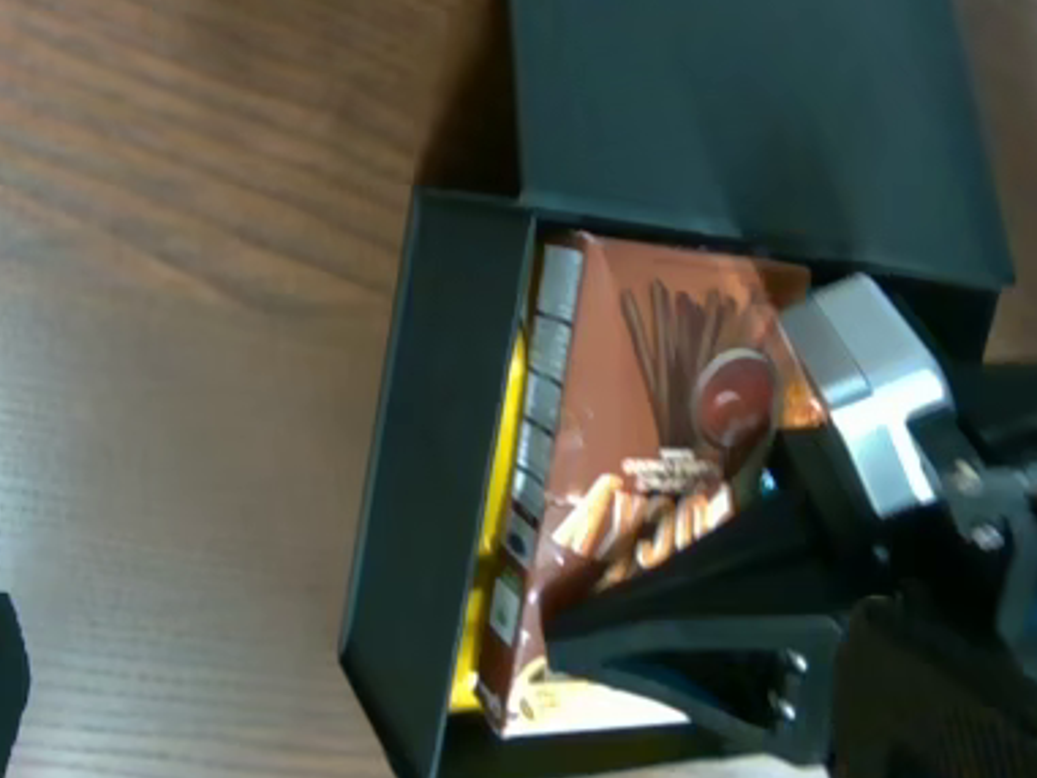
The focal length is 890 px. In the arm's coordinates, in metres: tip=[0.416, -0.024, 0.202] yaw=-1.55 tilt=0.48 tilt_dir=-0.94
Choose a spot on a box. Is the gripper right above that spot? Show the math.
Box: pixel (749, 110)
Going straight down, the gripper lands at: (164, 316)
Error right in the image ~ 0.172 m
Error up in the image ~ 0.067 m
Image right, in the arm's axes = (cos(yaw), sin(yaw)) = (cos(-1.55), sin(-1.55)) = (0.021, -1.000)
Image up, in the arm's axes = (-sin(yaw), cos(yaw)) = (1.000, 0.021)
Move = error right * image right + error up * image up = 0.172 * (0.021, -1.000) + 0.067 * (1.000, 0.021) = (0.071, -0.171) m
New position = tip + move = (0.416, -0.024) + (0.071, -0.171) = (0.487, -0.195) m
Length of the move = sqrt(0.071**2 + (-0.171)**2) = 0.185 m
Lined up (within 0.02 m)? 0.185 >= 0.02, so no
